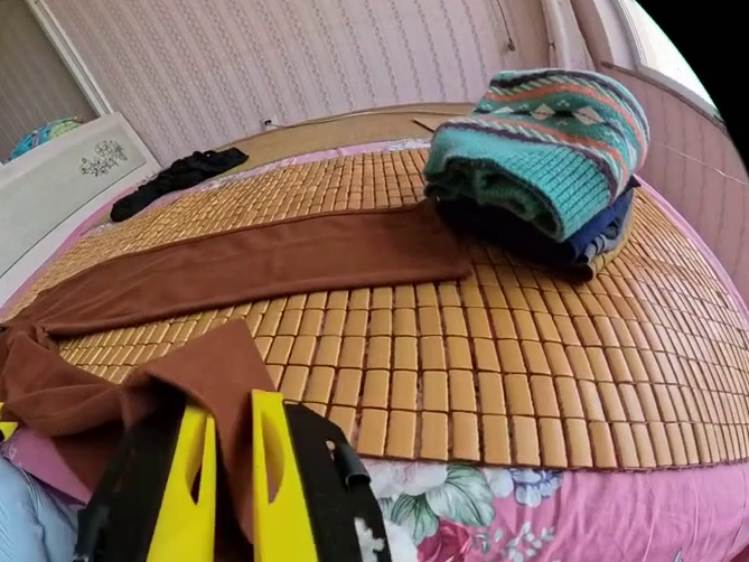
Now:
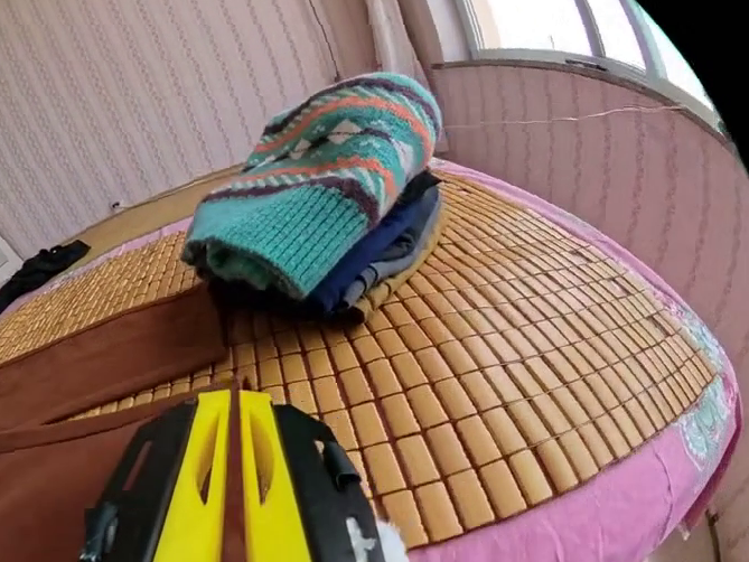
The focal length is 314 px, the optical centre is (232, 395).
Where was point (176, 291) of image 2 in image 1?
[385, 205]
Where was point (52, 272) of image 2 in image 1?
[208, 173]
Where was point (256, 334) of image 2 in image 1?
[494, 261]
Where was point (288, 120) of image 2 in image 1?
[519, 81]
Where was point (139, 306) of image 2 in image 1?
[343, 211]
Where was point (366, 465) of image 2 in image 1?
[603, 395]
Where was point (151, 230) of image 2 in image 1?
[324, 148]
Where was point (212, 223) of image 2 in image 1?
[475, 148]
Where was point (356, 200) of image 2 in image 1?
[607, 178]
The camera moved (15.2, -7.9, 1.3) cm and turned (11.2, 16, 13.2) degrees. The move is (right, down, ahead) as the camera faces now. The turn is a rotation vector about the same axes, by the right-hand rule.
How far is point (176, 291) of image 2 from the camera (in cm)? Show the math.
Match in image 1: (385, 205)
Lens distortion: too large to triangulate
Depth by eye ≈ 53.6 cm
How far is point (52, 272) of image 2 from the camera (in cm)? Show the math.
Match in image 1: (208, 173)
Lens distortion: too large to triangulate
Depth by eye ≈ 108.7 cm
